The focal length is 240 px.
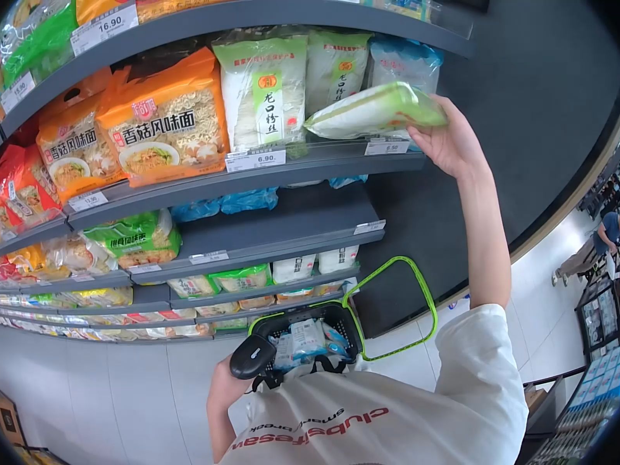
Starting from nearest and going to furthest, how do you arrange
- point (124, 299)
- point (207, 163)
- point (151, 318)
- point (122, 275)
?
point (207, 163) < point (122, 275) < point (124, 299) < point (151, 318)

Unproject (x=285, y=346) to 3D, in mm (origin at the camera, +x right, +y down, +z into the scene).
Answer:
(-135, 645, 1225)

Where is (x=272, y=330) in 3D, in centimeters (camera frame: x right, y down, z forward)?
(-21.2, 56.8, 127.6)

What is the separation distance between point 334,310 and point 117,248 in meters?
1.070

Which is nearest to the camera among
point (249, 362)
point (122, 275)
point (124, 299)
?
point (249, 362)

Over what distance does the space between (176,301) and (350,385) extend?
29.94 inches

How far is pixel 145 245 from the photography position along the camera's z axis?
1.628 feet

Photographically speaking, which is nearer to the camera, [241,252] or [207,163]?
[207,163]

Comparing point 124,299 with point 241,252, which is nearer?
point 241,252

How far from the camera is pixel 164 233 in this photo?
52.0 centimetres

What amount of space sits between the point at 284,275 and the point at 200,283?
309 millimetres

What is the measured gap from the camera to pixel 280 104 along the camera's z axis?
319mm

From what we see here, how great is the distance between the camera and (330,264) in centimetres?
89.8

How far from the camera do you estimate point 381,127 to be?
1.031 feet

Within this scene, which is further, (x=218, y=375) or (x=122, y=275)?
(x=122, y=275)

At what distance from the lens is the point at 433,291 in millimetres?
765

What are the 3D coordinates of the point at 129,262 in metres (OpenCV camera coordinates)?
(-0.518, 0.090, 0.531)

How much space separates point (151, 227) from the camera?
1.526 feet

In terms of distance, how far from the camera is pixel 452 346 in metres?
0.276

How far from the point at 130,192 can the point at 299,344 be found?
105.8 centimetres

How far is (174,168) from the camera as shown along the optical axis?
1.095 feet

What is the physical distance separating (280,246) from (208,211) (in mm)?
245

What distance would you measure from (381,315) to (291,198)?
3.026ft
